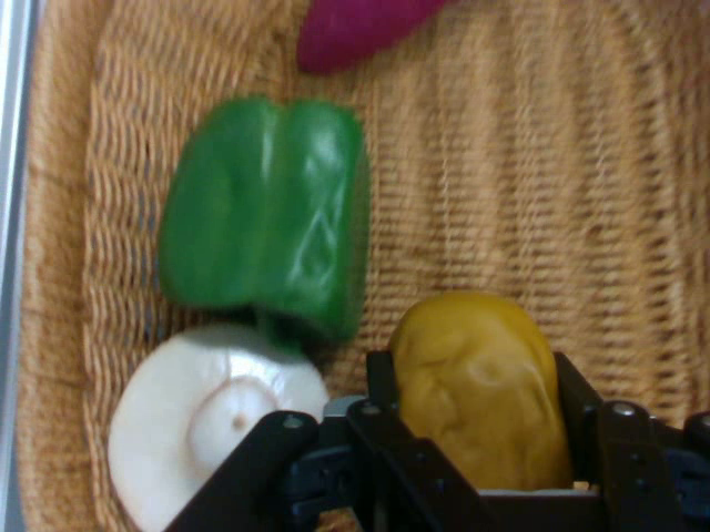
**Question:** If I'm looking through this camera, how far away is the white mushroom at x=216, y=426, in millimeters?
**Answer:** 209 millimeters

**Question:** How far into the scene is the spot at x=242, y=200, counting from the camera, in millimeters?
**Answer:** 212 millimeters

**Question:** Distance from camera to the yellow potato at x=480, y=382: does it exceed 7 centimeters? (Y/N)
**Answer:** Y

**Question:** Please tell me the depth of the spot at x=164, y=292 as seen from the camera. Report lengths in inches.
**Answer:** 8.7 inches

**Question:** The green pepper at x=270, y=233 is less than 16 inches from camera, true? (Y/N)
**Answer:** Y

